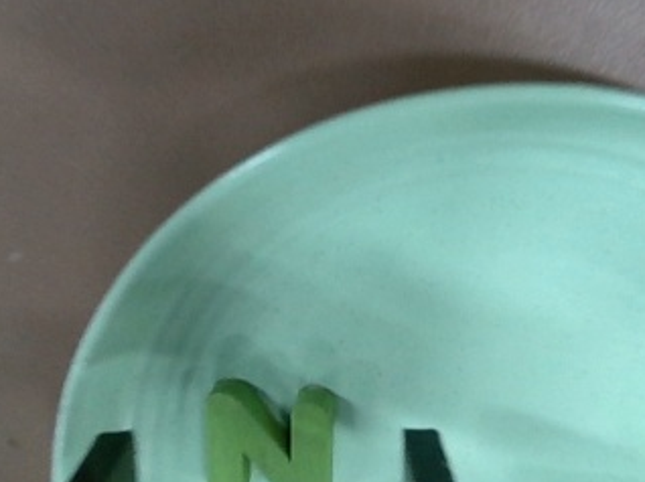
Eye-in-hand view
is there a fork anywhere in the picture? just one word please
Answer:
no
Depth reading at the surface at column 408, row 359, in centimetres? Round it.
Answer:
approximately 18 cm
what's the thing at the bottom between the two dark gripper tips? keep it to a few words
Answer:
a green letter n
The surface at column 631, row 71 closer than 8 cm to the lens? Return a boolean.
Answer:
false
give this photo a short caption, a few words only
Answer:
gripper over a letter on a plate
checking depth order, the green letter @ column 268, row 448 or the surface at column 422, row 106 nearer the camera?
Answer:
the surface at column 422, row 106
If I'm looking through this camera, how far away is the pale mint round plate @ column 639, row 302, in centimetres? Round it.
Answer:
approximately 17 cm
